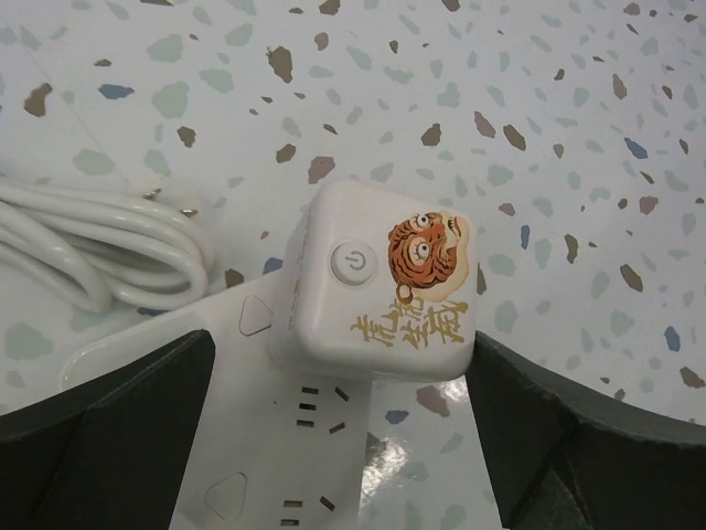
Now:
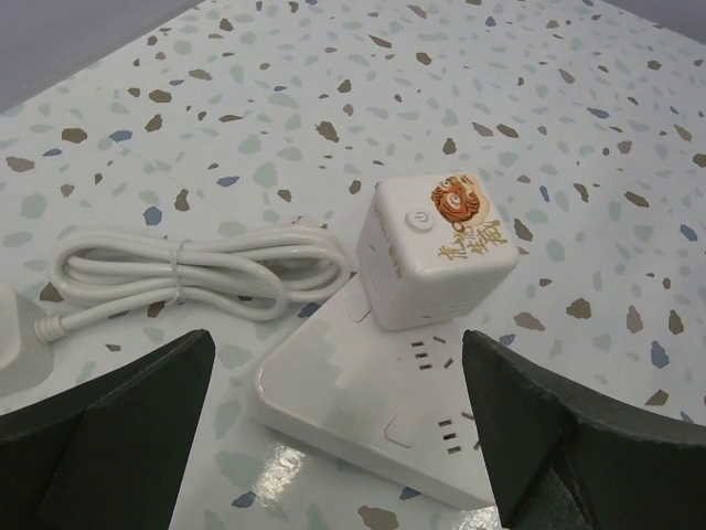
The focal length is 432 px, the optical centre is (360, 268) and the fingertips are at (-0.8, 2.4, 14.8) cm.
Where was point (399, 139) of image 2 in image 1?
[372, 105]
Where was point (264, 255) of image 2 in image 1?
[79, 230]
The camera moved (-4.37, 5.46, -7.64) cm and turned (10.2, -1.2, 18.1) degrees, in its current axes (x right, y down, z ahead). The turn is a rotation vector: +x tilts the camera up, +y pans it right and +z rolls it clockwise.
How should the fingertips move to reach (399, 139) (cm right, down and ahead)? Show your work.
In image 1: (372, 105)
Lens distortion: small
Corrected for the turn = (372, 105) rotated by (-10.2, 1.2, -18.1) degrees = (343, 190)
Disparity in x = 343 − 399 = -56 px
Pixels from centre = 343 − 360 = -17 px
Depth = (focal length × move right − pixels from centre × move ahead) ÷ disparity = (432 × (-4.37) − (-17) × (-7.64)) ÷ (-56) = (-1887.84 − 129.88) ÷ (-56) = -2017.72 ÷ (-56) = 36.0 cm
Right of the camera = (x − centre x) × depth ÷ focal length = (399 − 360) × 36.0 ÷ 432 = 3.2 cm
Down from the camera = (y − centre y) × depth ÷ focal length = (139 − 268) × 36.0 ÷ 432 = -10.8 cm
From the fingertips = (right, down, depth) − fingertips = (3.2, -10.8, 36.0) − (-0.8, 2.4, 14.8) = (4.0, -13.2, 21.2) cm
Is that point where the fingertips would close? no
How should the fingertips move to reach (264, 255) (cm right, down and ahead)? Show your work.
In image 1: (79, 230)
Lens distortion: small
Corrected for the turn = (79, 230) rotated by (-10.2, 1.2, -18.1) degrees = (101, 394)
Disparity in x = 101 − 264 = -163 px
Pixels from centre = 101 − 360 = -259 px
Depth = (focal length × move right − pixels from centre × move ahead) ÷ disparity = (432 × (-4.37) − (-259) × (-7.64)) ÷ (-163) = (-1887.84 − 1978.76) ÷ (-163) = -3866.6 ÷ (-163) = 23.7 cm
Right of the camera = (x − centre x) × depth ÷ focal length = (264 − 360) × 23.7 ÷ 432 = -5.3 cm
Down from the camera = (y − centre y) × depth ÷ focal length = (255 − 268) × 23.7 ÷ 432 = -0.7 cm
From the fingertips = (right, down, depth) − fingertips = (-5.3, -0.7, 23.7) − (-0.8, 2.4, 14.8) = (-4.5, -3.1, 8.9) cm
Is that point where the fingertips would close? no
